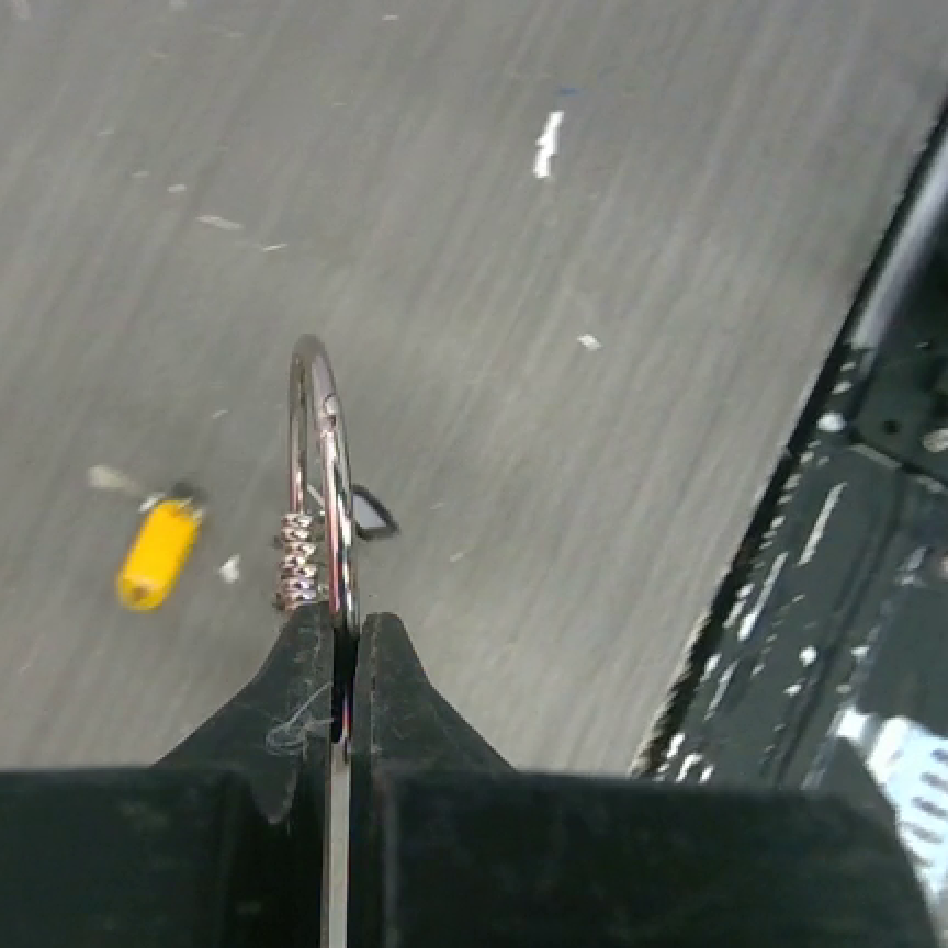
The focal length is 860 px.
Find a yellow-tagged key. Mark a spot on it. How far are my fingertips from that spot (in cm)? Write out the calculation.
Where the fingertips would meet: pixel (339, 628), depth ≈ 14.9 cm
Yellow-tagged key: pixel (159, 554), depth ≈ 36.3 cm
Forward = object depth − fingertip depth = 36.3 − 14.9 = 21.4 cm
Right of the fingertips ≈ -7.9 cm
Down from the fingertips ≈ -0.7 cm
Straight-line distance = √(forward² + right² + down²) = √(21.4² + (-7.9)² + (-0.7)²) = 22.8 cm
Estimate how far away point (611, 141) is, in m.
0.38
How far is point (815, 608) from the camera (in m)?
0.37
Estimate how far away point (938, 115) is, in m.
0.38
